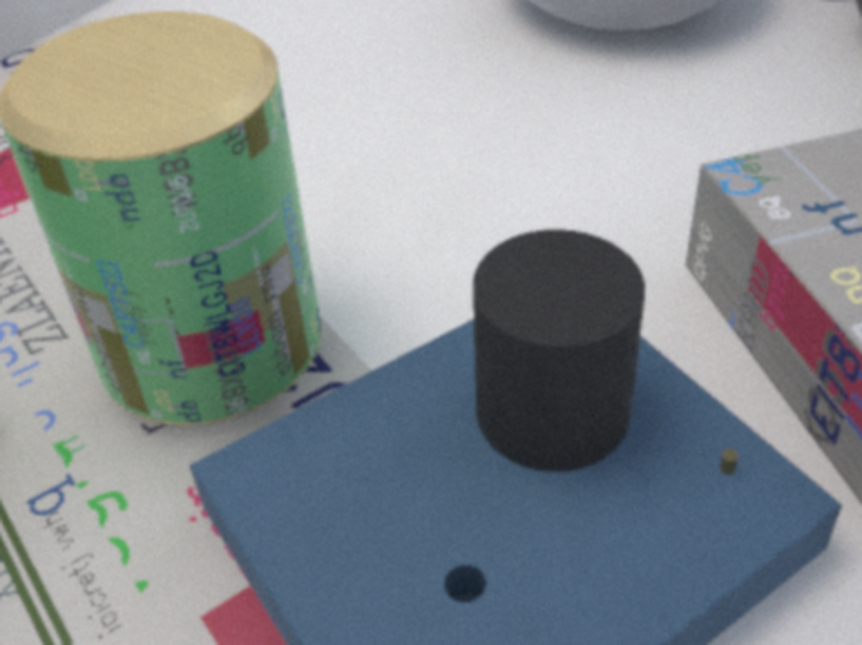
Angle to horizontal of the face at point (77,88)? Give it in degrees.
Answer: Approx. 0 degrees
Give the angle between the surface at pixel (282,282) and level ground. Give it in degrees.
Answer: Approx. 90 degrees
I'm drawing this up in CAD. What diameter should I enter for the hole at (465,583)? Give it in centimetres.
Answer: Approx. 1.1 cm
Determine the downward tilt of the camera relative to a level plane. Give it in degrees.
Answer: Approx. 45 degrees
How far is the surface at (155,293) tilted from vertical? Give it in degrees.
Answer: Approx. 0 degrees
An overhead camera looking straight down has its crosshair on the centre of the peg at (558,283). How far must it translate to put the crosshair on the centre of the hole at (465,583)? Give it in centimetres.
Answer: Approx. 6.2 cm
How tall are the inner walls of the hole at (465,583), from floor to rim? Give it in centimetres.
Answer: Approx. 1.4 cm
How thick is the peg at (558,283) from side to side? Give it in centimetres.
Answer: Approx. 4.6 cm
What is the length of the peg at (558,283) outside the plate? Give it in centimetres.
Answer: Approx. 5.0 cm
